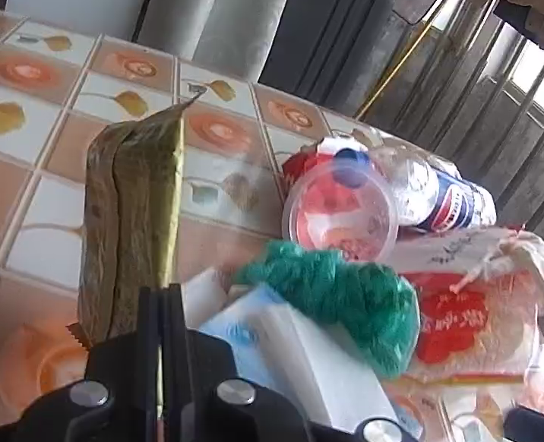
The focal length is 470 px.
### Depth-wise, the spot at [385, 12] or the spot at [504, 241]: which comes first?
The spot at [504, 241].

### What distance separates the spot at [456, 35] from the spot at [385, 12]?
Approximately 82.0 cm.

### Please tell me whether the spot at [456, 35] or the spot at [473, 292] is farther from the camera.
The spot at [456, 35].

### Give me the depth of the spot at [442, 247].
Approximately 32.5 cm.

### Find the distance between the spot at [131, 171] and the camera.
Approximately 12.5 cm.

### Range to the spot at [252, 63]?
Approximately 92.6 cm.

